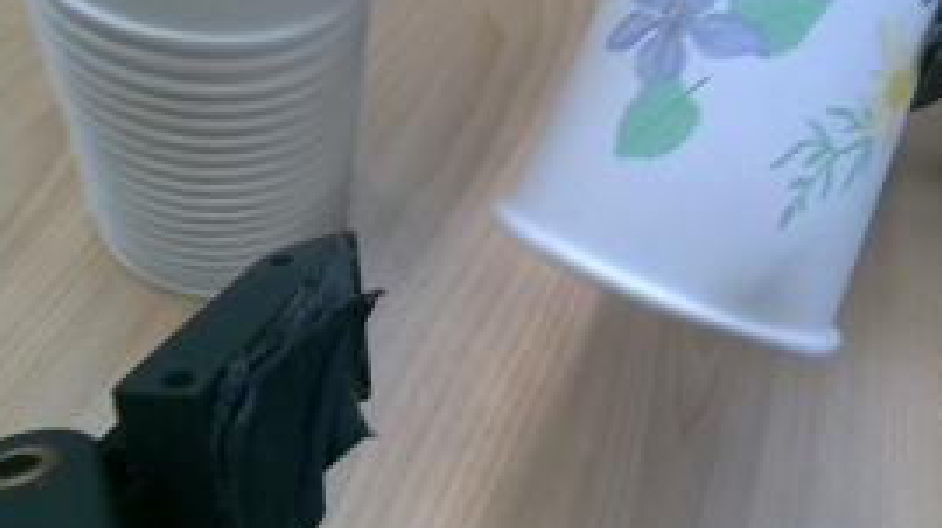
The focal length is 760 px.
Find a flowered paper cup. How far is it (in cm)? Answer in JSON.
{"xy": [747, 110], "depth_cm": 11.4}
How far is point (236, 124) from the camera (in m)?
0.169
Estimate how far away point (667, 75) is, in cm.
11.7
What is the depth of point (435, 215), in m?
0.262
